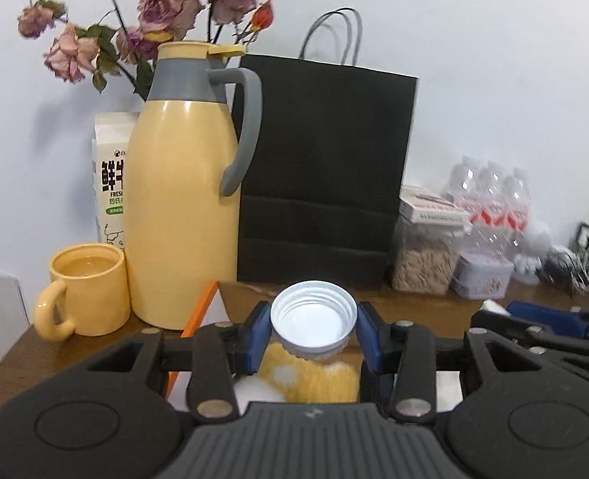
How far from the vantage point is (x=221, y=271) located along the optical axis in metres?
0.372

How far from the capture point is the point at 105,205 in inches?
15.75

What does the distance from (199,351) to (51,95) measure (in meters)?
0.699

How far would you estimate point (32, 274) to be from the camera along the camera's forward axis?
63.4 cm

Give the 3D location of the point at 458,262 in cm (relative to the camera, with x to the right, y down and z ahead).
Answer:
(28.0, 4.2, 53.5)

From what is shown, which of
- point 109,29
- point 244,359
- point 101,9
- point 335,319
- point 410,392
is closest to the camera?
point 410,392

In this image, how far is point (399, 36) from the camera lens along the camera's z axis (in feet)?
1.623

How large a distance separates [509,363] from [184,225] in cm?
31.0

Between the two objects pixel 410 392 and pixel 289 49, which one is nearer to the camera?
pixel 410 392

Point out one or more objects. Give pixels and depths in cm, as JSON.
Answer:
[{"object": "white threaded jar", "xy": [313, 318], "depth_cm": 13.7}]

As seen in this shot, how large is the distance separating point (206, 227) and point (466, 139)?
49.8 centimetres

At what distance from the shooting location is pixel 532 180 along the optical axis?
1.931 ft

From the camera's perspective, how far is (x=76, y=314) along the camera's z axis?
0.311 m

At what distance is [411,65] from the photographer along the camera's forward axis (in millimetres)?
513

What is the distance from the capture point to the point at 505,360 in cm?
7.9

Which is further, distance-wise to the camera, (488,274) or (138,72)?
(488,274)

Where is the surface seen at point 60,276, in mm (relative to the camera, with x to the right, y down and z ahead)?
(-245, 41, 294)

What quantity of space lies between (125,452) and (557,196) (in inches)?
33.47
